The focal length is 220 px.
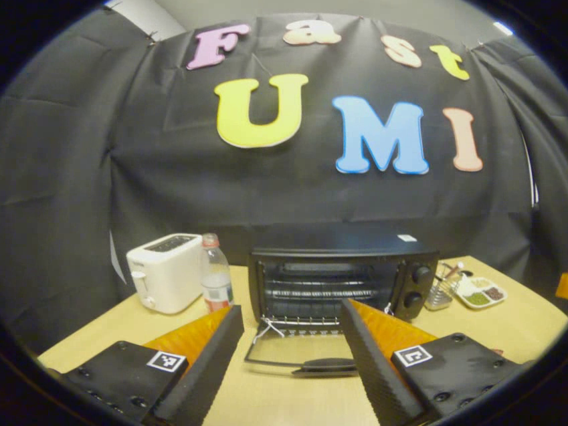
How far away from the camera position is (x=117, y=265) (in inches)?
28.45

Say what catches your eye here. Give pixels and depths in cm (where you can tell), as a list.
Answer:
- clear bottle [217, 280]
- white toaster [164, 271]: 40.6 cm

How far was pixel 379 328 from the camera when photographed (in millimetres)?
100

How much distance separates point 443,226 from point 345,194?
43.8cm

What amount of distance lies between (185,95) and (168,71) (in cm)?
24.4

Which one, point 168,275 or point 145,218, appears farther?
point 145,218

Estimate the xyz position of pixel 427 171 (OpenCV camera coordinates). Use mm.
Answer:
(532, -173, 650)

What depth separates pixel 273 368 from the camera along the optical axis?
0.280m

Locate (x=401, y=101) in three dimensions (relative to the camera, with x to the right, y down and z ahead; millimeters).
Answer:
(454, -490, 632)

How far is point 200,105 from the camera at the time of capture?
67.9 centimetres

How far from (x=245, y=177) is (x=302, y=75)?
1.629 ft

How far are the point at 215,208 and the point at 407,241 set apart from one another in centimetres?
61.3

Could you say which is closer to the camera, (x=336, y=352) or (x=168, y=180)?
(x=336, y=352)

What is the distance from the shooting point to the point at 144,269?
1.261 feet

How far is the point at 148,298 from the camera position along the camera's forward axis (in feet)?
1.317

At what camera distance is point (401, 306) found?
0.348m

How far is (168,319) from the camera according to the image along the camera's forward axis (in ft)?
1.335

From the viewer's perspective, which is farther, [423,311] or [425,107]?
[425,107]
